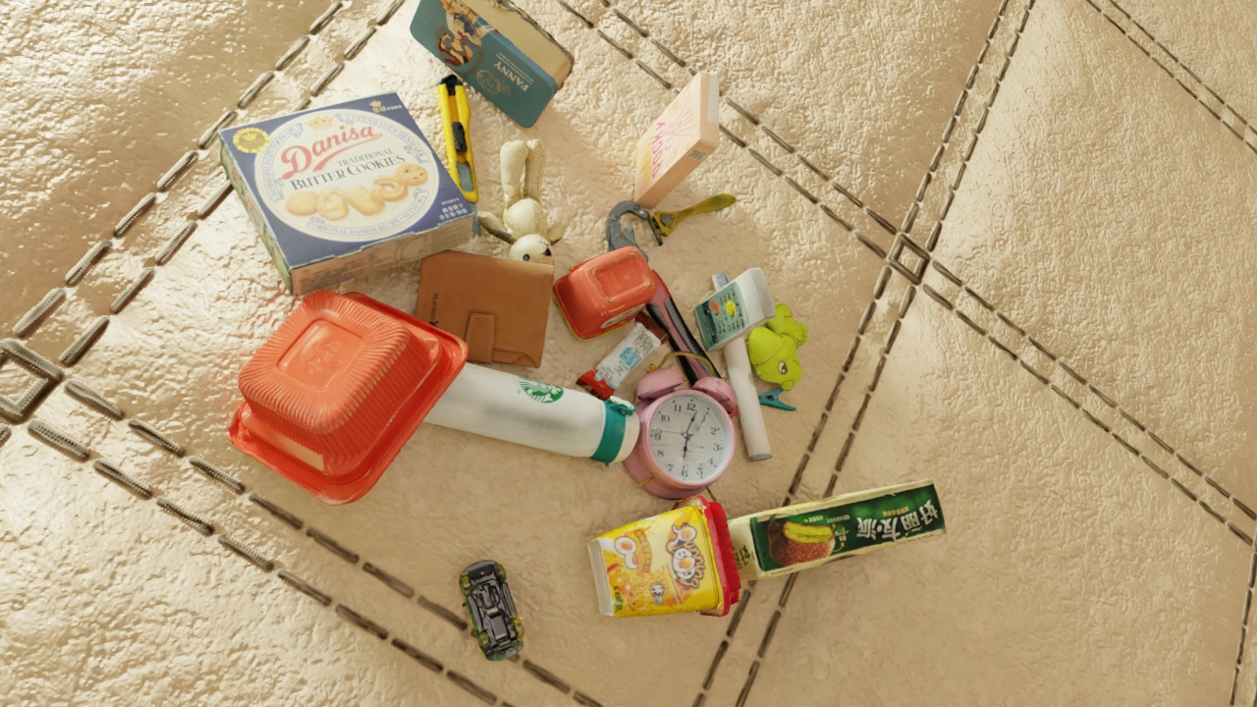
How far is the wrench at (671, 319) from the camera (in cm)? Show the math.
Opposite edges: (726, 194), (728, 415)
Physical size across the line of sight ≈ 24.7 cm
Size in pixels = √((728 - 726)² + (415 - 194)²) = 221 px
Focal length ≈ 900 px
Depth = focal length · physical size / size in pixels = 900 · 24.7 / 221 = 100.6 cm
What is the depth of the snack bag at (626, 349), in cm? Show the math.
Opposite edges: (655, 323), (590, 393)
Physical size across the line of sight ≈ 10.1 cm
Size in pixels = √((655 - 590)² + (393 - 323)²) = 96 px
Depth = focal length · physical size / size in pixels = 900 · 10.1 / 96 = 94.7 cm
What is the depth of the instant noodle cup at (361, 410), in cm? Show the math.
Opposite edges: (398, 309), (276, 471)
Physical size across the line of sight ≈ 17.7 cm
Size in pixels = √((398 - 276)² + (471 - 309)²) = 203 px
Depth = focal length · physical size / size in pixels = 900 · 17.7 / 203 = 78.5 cm
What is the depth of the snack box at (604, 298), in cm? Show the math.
Opposite edges: (562, 314), (651, 269)
Physical size across the line of sight ≈ 10.5 cm
Size in pixels = √((651 - 562)² + (314 - 269)²) = 100 px
Depth = focal length · physical size / size in pixels = 900 · 10.5 / 100 = 94.5 cm
